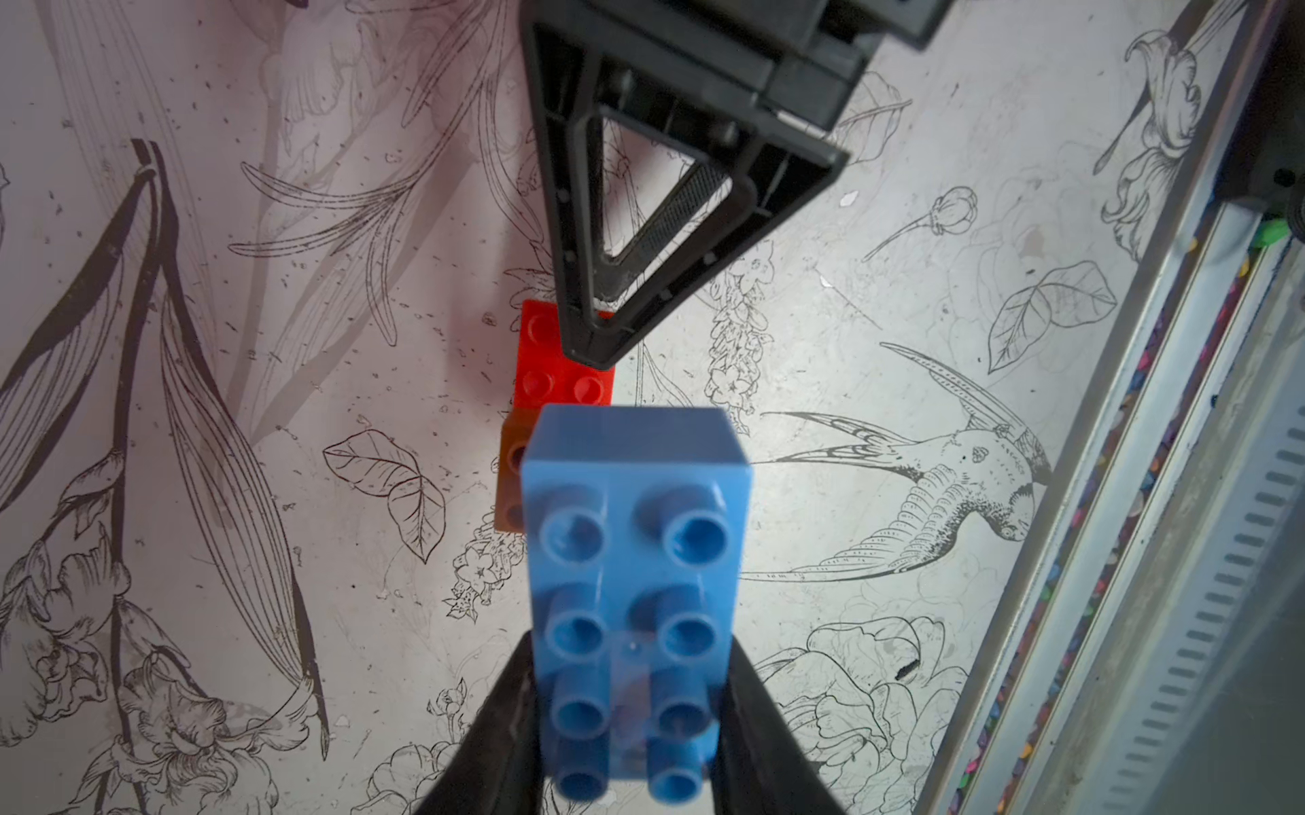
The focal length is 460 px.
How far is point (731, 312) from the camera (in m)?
0.20
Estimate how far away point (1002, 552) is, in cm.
24.1
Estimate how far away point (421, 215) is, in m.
0.19
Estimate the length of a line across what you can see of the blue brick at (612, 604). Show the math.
Physical size: about 3.1 cm
Endpoints: (531, 603), (734, 606)
Size in pixels = sqrt((734 - 531)^2 + (606 - 603)^2) = 203 px
